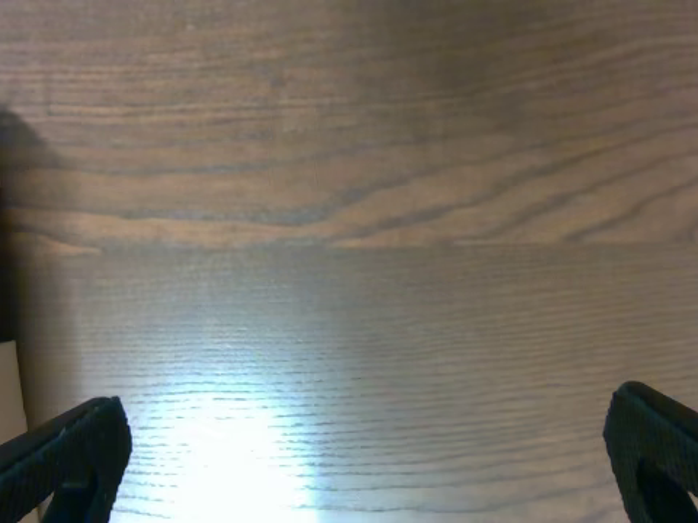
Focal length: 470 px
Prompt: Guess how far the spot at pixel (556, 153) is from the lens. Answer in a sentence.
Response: The camera is separated from the spot at pixel (556, 153) by 28 cm.

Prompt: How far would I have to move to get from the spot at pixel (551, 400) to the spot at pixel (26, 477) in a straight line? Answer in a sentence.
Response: In the real scene, the spot at pixel (551, 400) and the spot at pixel (26, 477) are separated by 28 cm, point to point.

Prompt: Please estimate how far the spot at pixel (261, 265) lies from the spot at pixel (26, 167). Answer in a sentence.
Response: The direct distance between the spot at pixel (261, 265) and the spot at pixel (26, 167) works out to 15 cm.

